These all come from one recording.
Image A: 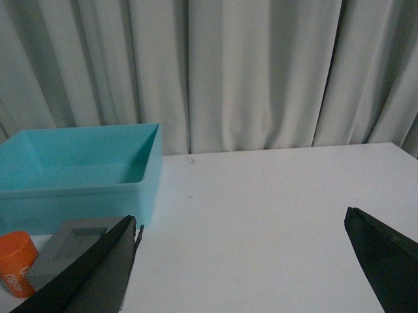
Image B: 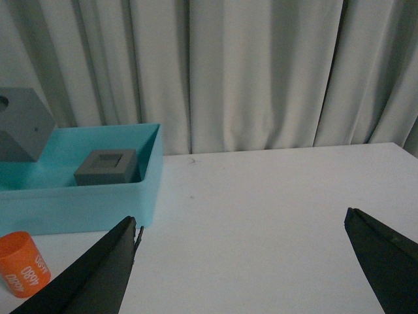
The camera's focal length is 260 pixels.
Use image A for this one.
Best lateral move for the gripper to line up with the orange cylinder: left.
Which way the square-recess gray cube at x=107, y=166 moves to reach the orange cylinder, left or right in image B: left.
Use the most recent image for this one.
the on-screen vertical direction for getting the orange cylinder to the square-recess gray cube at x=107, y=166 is up
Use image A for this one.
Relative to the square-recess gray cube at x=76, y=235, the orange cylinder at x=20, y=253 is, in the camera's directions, 5.2 centimetres left, 1.4 centimetres down and 3.6 centimetres back.
